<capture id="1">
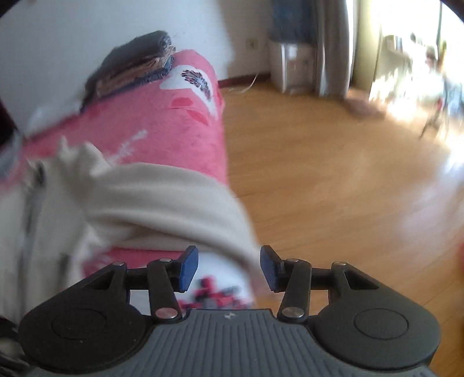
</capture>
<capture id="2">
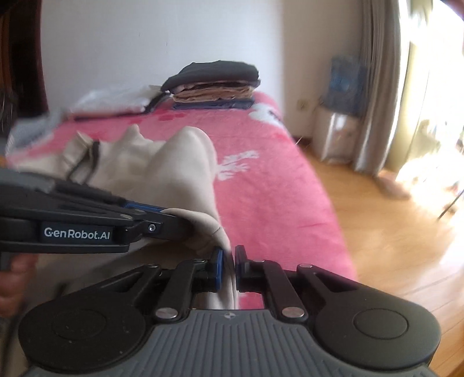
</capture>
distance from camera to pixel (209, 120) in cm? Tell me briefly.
Around 46.2 cm.
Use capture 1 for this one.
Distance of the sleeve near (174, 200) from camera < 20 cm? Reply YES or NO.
NO.
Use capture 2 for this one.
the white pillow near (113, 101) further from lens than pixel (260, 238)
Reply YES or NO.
YES.
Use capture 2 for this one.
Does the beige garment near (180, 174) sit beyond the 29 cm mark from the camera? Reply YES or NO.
NO.
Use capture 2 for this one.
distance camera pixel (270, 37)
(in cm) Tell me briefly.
I'd say 112.5 cm.
